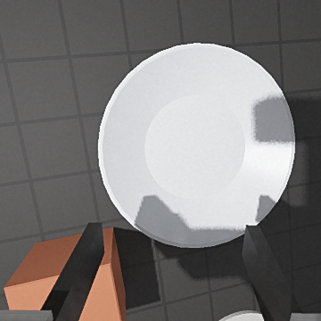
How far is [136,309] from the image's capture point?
23.7 centimetres

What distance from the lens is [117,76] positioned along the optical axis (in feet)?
0.682

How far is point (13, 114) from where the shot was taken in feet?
0.660

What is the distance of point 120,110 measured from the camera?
0.192 meters

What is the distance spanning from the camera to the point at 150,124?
21.3 cm

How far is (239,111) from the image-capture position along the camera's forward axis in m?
0.220

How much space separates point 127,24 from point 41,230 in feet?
0.573

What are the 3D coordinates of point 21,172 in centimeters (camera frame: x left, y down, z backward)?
(10.6, 0.9, -20.8)

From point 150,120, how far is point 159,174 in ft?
0.146

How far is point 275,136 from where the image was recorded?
0.216 metres

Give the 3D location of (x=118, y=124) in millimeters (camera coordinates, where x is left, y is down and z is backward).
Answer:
(30, -27, -195)

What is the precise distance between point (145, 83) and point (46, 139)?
8.7 centimetres

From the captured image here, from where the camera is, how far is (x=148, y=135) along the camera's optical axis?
0.214 m

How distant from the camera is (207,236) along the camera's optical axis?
0.214 m

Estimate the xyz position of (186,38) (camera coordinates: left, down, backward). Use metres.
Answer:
(-0.022, -0.099, -0.211)
